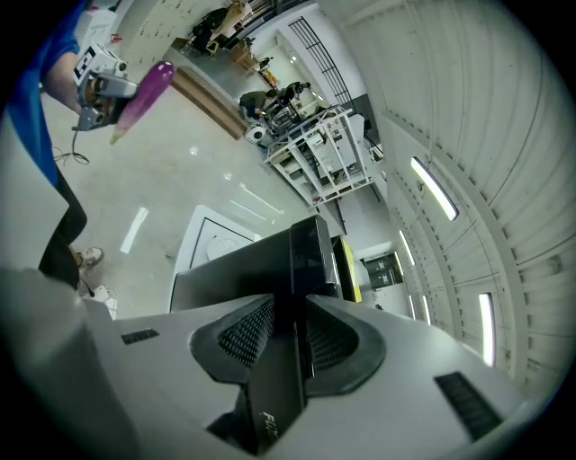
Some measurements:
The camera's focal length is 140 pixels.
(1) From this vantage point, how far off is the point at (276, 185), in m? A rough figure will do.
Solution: 3.0 m.
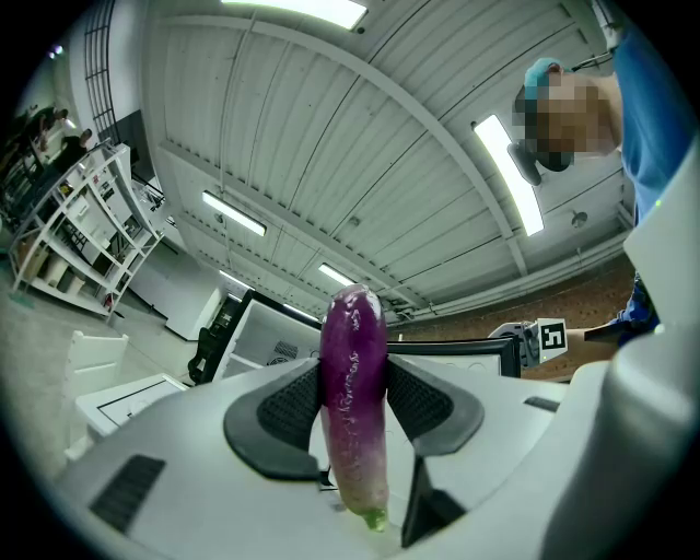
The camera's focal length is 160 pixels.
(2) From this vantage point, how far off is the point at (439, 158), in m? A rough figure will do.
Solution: 1.2 m.
